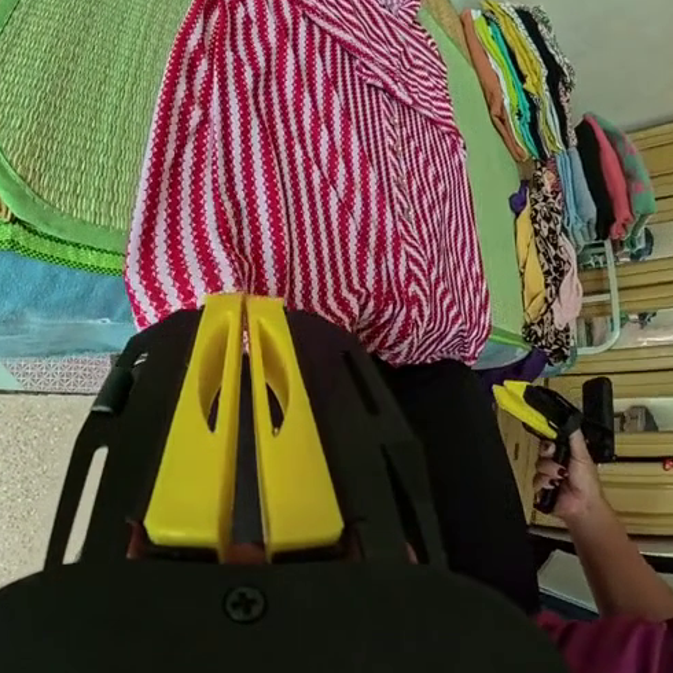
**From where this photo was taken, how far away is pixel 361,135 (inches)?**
About 15.3 inches.

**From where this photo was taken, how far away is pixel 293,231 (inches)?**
About 11.3 inches.

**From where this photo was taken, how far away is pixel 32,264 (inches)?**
About 6.1 inches.

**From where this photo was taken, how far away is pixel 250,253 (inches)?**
About 9.8 inches.

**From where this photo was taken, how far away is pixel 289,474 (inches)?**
About 2.9 inches.

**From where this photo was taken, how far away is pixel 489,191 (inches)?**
About 29.6 inches.

